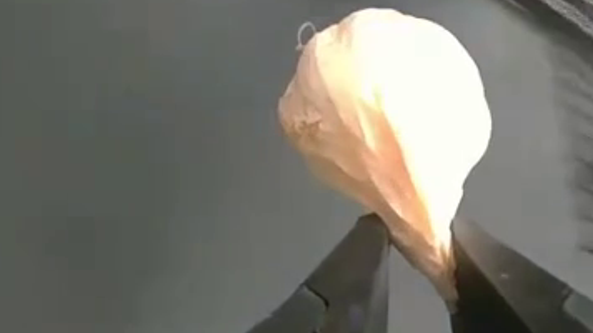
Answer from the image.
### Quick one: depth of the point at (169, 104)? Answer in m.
~0.261 meters.

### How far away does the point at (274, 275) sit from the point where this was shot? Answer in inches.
~10.0 inches.

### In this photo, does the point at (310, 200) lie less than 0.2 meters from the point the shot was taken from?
No.

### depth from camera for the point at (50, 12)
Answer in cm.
~24.9 centimeters.

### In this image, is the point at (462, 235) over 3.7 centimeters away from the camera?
Yes.

